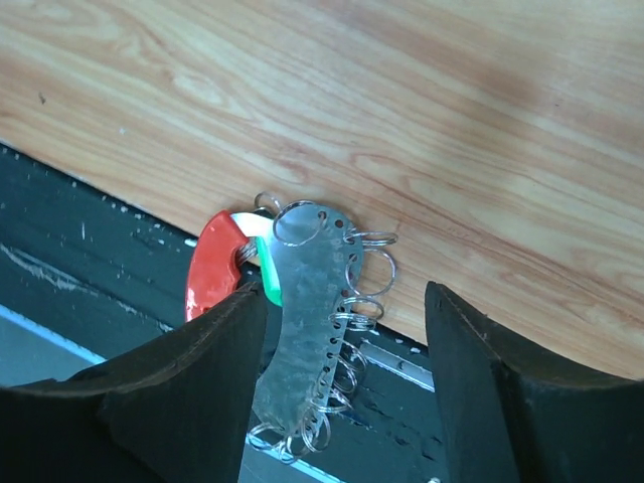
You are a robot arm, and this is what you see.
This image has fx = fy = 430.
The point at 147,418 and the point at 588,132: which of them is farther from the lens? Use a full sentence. Seen from the camera, of the point at 147,418 and the point at 588,132 the further one is the point at 588,132.
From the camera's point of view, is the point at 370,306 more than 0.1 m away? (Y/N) Y
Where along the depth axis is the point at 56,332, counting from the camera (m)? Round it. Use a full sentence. Looking through the camera, the point at 56,332 is about 0.30 m away.
